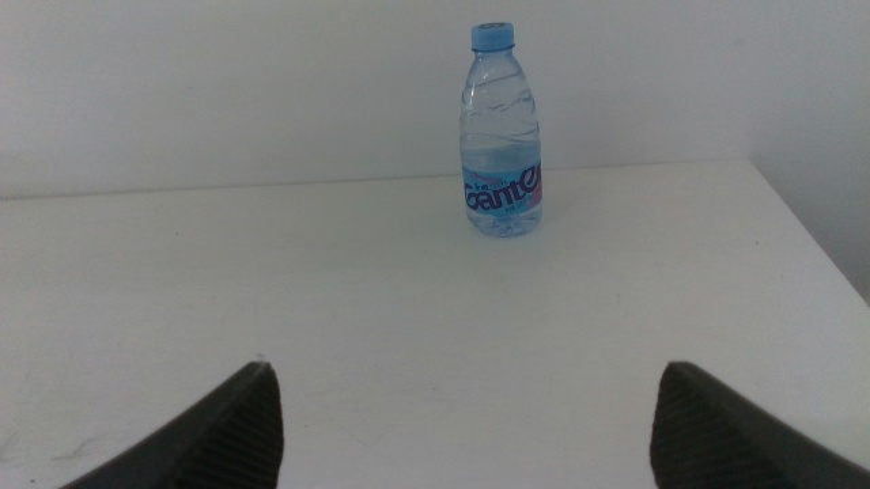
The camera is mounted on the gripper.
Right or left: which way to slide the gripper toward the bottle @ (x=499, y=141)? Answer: Right.
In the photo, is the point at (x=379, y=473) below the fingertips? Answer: Yes.
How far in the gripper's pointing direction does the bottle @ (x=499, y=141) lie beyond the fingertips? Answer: About 0.370 meters.
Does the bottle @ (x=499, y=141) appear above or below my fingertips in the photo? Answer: Above.
